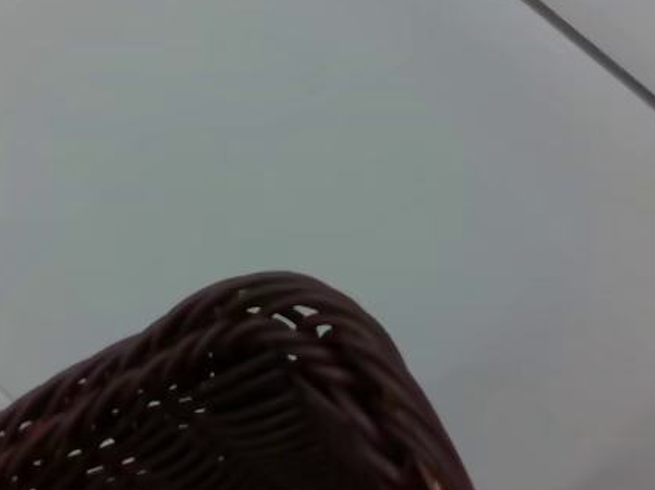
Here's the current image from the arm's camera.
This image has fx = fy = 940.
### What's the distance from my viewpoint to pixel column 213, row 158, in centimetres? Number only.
49.7

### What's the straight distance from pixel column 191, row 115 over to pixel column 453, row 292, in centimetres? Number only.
16.6

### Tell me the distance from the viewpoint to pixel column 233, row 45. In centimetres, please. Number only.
49.2

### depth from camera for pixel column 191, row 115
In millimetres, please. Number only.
498

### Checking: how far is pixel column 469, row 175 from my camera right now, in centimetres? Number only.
47.1

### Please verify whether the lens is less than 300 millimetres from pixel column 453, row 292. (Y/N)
N

